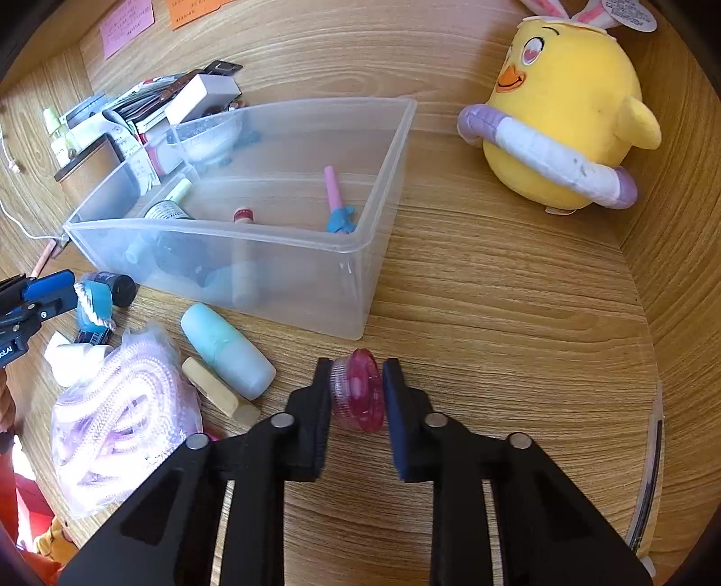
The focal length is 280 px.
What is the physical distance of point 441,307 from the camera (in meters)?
0.147

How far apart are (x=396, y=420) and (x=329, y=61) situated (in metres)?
0.340

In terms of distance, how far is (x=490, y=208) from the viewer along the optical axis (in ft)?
0.635

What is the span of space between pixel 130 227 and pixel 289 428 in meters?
0.122

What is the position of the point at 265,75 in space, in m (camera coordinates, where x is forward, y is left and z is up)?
(0.247, 0.111, 0.276)

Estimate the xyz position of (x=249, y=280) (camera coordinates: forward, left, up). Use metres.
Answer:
(0.117, 0.046, 0.008)

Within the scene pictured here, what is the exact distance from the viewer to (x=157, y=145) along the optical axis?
24.7 centimetres

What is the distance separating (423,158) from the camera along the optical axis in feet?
0.797

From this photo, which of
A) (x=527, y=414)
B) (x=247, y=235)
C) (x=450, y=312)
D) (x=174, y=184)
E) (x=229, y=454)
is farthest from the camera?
(x=174, y=184)

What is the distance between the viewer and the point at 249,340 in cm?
14.5

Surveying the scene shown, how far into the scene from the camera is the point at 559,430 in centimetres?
10.0

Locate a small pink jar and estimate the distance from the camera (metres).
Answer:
(358,391), 0.100 metres

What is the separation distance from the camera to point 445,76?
216 mm

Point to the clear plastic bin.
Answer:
[315, 288]

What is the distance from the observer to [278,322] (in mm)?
150

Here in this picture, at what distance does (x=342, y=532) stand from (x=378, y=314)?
11.0cm

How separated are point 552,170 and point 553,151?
12mm

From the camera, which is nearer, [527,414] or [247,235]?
[247,235]

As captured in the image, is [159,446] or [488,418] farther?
[488,418]

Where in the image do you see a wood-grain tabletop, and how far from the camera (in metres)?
[495,315], 0.141 metres
